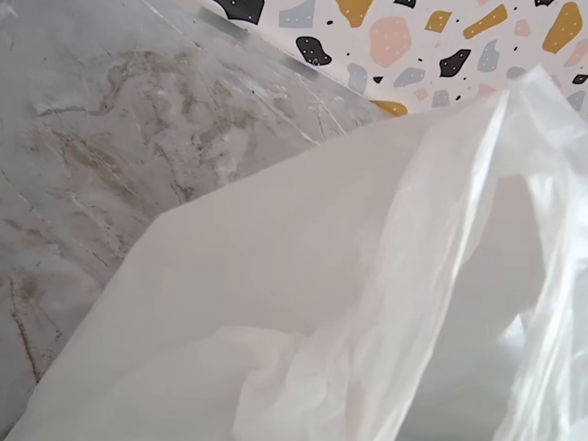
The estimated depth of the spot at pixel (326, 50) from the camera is 24.3 in.
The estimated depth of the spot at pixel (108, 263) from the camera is 13.9 in.
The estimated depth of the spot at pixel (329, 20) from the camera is 23.0 in.
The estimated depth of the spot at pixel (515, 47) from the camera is 24.4 in.
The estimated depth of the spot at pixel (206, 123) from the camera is 18.2 in.
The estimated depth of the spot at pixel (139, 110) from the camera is 16.8 in.
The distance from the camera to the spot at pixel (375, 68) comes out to 25.1 in.
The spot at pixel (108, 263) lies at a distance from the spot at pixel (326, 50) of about 14.9 in.
